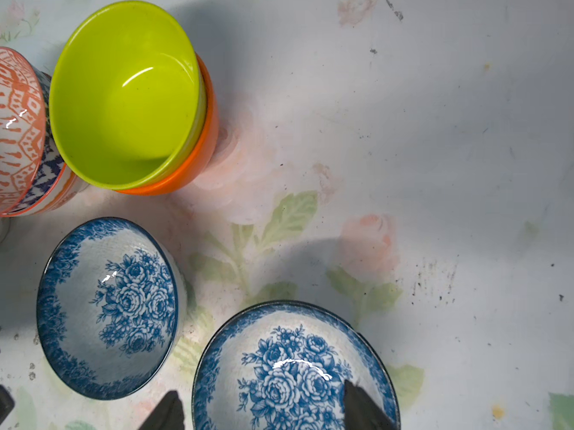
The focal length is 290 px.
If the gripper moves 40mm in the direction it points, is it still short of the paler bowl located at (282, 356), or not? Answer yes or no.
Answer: yes
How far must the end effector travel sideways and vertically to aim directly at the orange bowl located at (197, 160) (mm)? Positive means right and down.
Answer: -43, -41
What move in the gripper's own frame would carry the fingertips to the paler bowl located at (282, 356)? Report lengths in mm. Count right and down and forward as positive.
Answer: 19, 83, 92
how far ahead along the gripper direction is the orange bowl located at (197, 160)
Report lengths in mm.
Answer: 138
